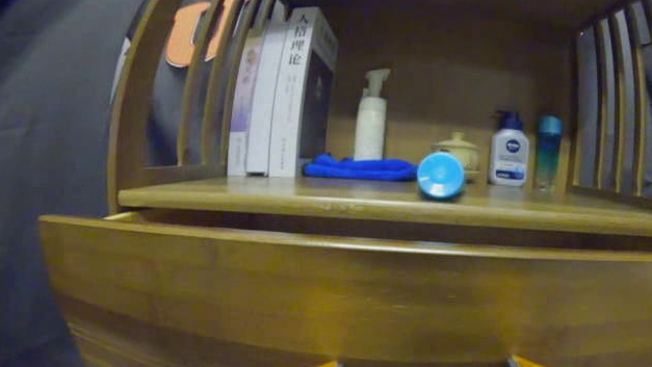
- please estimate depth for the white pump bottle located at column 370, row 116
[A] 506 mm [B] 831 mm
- [A] 506 mm
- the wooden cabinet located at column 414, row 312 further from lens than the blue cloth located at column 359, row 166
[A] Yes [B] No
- [B] No
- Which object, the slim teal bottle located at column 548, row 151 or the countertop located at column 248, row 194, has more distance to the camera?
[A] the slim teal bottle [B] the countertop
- [A] the slim teal bottle
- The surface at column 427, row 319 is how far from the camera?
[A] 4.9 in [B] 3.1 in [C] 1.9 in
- [A] 4.9 in
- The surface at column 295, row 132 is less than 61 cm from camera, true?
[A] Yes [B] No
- [A] Yes
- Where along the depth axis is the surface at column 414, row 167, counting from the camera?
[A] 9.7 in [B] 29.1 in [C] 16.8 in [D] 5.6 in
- [C] 16.8 in
